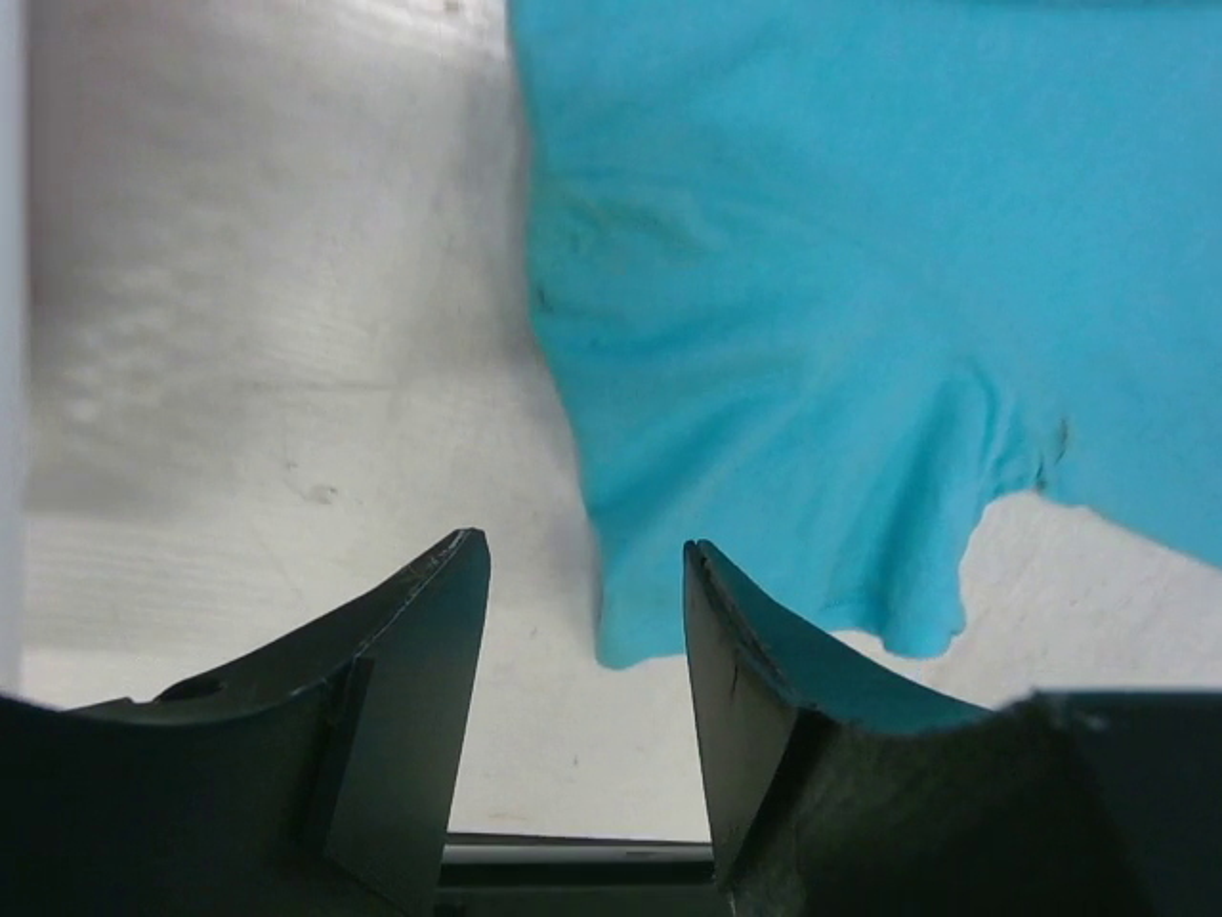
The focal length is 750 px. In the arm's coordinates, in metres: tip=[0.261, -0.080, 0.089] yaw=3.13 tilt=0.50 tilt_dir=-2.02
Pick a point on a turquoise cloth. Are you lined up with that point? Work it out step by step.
Turquoise cloth: pixel (875, 258)
Going straight down, the gripper lands at: (534, 414)
Gap right in the image ≈ 0.100 m
Gap up in the image ≈ 0.041 m
Image right, in the arm's axes = (cos(yaw), sin(yaw)) = (cos(3.13), sin(3.13)) = (-1.000, 0.012)
Image up, in the arm's axes = (-sin(yaw), cos(yaw)) = (-0.012, -1.000)
Move = gap right · image right + gap up · image up = 0.100 · (-1.000, 0.012) + 0.041 · (-0.012, -1.000) = (-0.100, -0.040) m
New position = tip + move = (0.261, -0.080) + (-0.100, -0.040) = (0.161, -0.120) m
Distance to move = √((-0.100)² + (-0.040)²) = 0.108 m
Lined up (within 0.02 m)? 0.108 ≥ 0.02, so no
